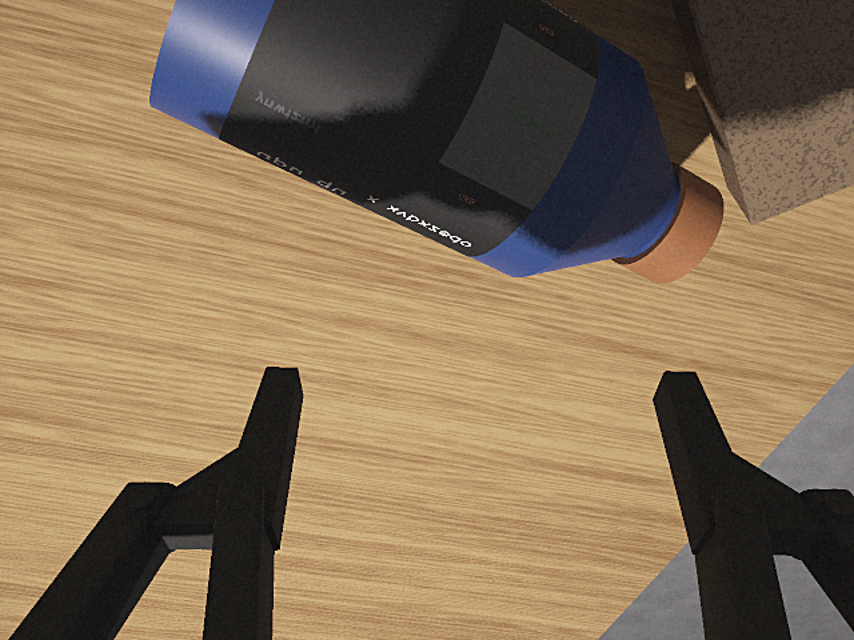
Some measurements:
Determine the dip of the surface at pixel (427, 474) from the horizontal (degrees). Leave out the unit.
0
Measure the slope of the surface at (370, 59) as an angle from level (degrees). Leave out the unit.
20
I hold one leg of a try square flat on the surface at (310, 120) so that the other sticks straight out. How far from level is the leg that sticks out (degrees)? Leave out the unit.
80
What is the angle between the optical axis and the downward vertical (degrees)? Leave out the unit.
41
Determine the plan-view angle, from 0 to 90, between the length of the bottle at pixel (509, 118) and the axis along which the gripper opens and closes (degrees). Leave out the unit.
29
